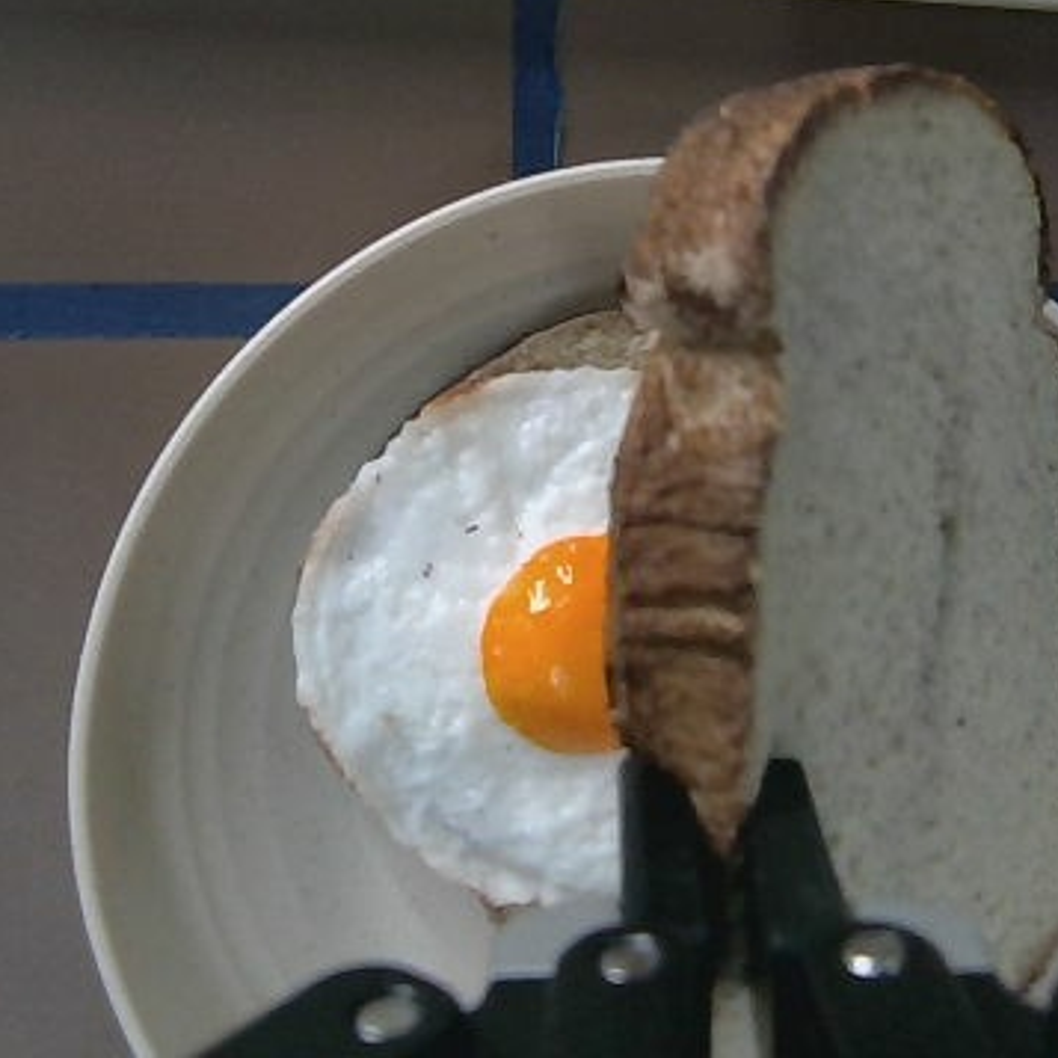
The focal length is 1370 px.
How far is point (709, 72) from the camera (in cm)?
25.9
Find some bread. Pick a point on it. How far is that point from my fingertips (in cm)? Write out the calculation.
Where the fingertips would meet: pixel (711, 852), depth ≈ 16.0 cm
Bread: pixel (843, 502), depth ≈ 14.6 cm
Forward = object depth - fingertip depth = 14.6 - 16.0 = -1.4 cm
Right of the fingertips ≈ 1.3 cm
Down from the fingertips ≈ -4.2 cm
Straight-line distance = √(forward² + right² + down²) = √((-1.4)² + 1.3² + (-4.2)²) = 4.6 cm
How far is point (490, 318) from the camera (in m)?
0.240
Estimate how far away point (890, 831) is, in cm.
15.6
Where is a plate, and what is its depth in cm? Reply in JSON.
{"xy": [235, 878], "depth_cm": 23.0}
